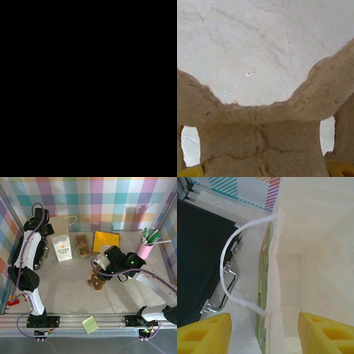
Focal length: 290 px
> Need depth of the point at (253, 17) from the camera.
Approximately 13.4 inches.
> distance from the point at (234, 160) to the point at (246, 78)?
Approximately 10.5 inches.
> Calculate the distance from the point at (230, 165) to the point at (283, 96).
Approximately 10.3 inches.
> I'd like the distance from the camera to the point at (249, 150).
Approximately 2.7 inches.
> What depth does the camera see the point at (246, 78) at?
Approximately 13.2 inches.
